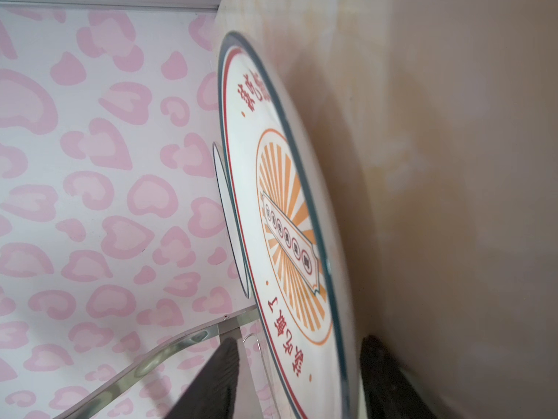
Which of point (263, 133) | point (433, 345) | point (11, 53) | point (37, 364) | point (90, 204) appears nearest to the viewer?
point (433, 345)

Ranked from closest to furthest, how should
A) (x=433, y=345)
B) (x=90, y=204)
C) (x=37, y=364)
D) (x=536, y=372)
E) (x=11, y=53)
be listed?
1. (x=536, y=372)
2. (x=433, y=345)
3. (x=11, y=53)
4. (x=90, y=204)
5. (x=37, y=364)

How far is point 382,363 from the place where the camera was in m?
0.07

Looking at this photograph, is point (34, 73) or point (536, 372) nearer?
point (536, 372)

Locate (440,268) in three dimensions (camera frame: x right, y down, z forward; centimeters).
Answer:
(3.8, 1.3, 5.5)

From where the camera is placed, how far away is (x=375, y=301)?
0.08 m

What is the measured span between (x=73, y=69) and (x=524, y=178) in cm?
45.4

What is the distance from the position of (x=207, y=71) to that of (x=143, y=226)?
254 millimetres

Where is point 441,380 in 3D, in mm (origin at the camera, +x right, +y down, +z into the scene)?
(43, 42, 61)

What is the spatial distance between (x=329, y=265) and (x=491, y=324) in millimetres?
34

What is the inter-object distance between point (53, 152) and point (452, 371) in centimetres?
47.3

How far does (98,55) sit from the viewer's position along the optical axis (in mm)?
338

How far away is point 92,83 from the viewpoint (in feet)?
1.14

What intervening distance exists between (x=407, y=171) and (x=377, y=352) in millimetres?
54

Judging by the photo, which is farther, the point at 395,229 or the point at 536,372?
the point at 395,229

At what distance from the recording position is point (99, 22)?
0.33 meters

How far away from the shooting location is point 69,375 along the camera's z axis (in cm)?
48.1

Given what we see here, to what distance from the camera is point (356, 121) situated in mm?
74

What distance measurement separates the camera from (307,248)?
124 mm

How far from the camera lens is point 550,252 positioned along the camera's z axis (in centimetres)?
3.5

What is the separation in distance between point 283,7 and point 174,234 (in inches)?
16.03

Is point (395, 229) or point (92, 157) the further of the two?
point (92, 157)

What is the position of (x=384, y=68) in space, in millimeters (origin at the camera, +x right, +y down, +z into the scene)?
(26, -33, 59)
